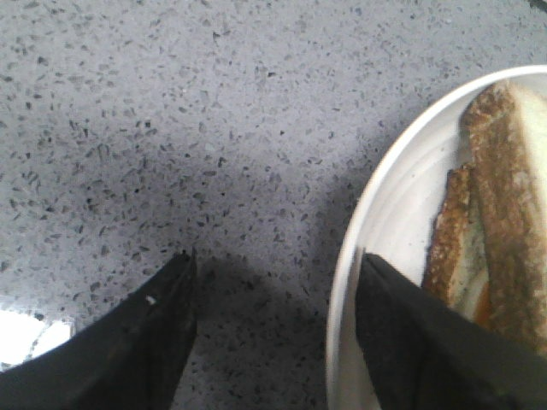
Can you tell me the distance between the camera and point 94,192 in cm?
12.4

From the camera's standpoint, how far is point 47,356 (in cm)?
7.0

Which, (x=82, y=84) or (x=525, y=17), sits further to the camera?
(x=525, y=17)

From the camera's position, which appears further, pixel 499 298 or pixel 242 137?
pixel 242 137

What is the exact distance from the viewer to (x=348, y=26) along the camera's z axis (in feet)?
0.526

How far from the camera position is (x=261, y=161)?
0.140 meters

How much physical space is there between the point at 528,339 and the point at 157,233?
0.102m

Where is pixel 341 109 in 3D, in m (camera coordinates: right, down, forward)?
(0.024, -0.028, 0.153)

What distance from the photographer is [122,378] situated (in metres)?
0.072

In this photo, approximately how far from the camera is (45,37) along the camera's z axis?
129 mm

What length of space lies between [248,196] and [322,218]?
0.027 metres

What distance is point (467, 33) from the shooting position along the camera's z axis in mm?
177

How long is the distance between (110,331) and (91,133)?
7.0cm

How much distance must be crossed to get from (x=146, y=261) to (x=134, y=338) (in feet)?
0.163

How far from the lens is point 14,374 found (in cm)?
6.5

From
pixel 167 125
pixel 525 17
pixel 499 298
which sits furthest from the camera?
pixel 525 17

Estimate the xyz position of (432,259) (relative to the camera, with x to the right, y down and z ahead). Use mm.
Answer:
(54, 25, 142)

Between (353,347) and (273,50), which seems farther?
(273,50)

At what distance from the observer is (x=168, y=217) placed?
12.8 centimetres

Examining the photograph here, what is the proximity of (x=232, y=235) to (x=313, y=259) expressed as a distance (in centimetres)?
2.8

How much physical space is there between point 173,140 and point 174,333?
61mm

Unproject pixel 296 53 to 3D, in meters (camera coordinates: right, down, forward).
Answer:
(0.008, -0.048, 0.152)

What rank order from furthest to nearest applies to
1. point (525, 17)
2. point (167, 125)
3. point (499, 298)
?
1. point (525, 17)
2. point (167, 125)
3. point (499, 298)
